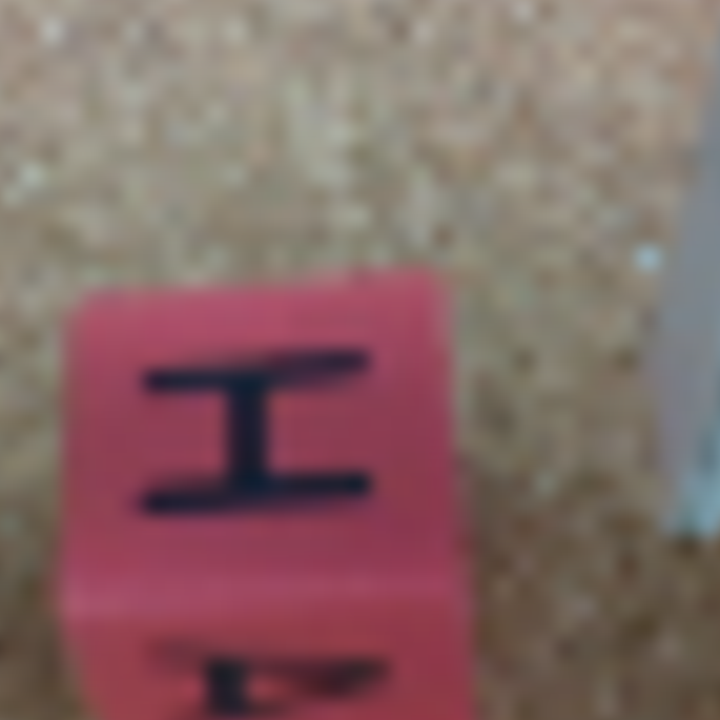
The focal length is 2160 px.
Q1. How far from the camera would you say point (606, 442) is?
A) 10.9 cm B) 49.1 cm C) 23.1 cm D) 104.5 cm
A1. C

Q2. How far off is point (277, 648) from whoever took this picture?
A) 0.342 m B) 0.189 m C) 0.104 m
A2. B

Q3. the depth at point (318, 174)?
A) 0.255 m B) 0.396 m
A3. A

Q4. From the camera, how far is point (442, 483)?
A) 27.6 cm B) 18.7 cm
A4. B

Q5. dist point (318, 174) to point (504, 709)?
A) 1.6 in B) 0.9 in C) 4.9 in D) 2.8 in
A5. D

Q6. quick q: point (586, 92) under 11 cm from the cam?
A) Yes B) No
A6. B

